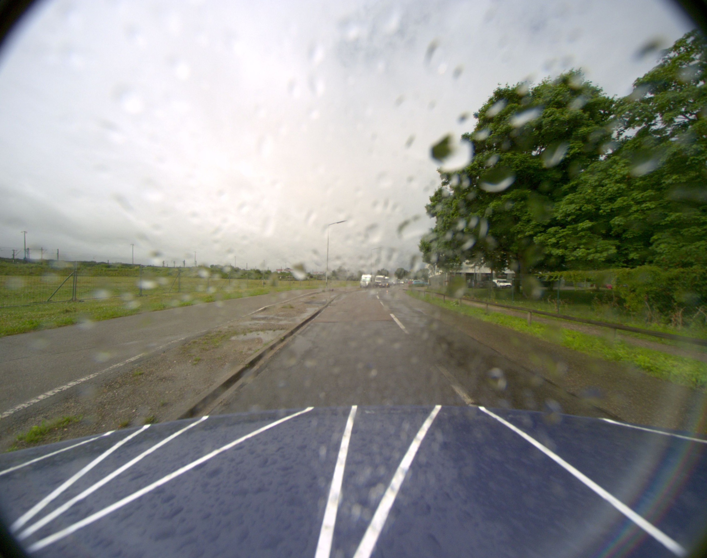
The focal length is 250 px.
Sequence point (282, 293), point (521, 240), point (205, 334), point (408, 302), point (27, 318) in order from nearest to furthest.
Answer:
point (205, 334)
point (27, 318)
point (521, 240)
point (408, 302)
point (282, 293)

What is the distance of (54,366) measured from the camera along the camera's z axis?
14.2ft

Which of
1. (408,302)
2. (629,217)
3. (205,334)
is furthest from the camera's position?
(408,302)

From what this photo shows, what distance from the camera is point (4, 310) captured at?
9260 millimetres

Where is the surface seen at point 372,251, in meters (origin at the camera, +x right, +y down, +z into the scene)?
(3.94, -6.91, 57.09)

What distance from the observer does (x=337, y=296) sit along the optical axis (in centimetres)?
2362

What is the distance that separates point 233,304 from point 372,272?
45.0 metres

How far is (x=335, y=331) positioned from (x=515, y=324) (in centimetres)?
624

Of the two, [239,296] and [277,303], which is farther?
[239,296]

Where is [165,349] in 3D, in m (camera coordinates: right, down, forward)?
(-4.14, 1.48, 5.44)

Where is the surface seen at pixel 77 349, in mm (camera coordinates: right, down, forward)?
(-5834, 1419, 5223)

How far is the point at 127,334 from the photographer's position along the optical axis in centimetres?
643

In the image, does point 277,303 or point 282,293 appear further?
point 282,293

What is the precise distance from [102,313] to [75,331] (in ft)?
10.6

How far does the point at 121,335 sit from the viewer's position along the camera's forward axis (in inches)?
251

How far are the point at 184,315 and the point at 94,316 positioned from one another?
2.60 m

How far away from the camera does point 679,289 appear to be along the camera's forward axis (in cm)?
761

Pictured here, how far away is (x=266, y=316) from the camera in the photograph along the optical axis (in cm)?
1066

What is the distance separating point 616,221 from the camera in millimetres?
9598

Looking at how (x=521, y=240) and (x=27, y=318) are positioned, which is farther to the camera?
(x=521, y=240)

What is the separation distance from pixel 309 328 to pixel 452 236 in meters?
17.6

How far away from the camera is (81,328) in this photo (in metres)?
6.87

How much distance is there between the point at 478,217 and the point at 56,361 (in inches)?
698
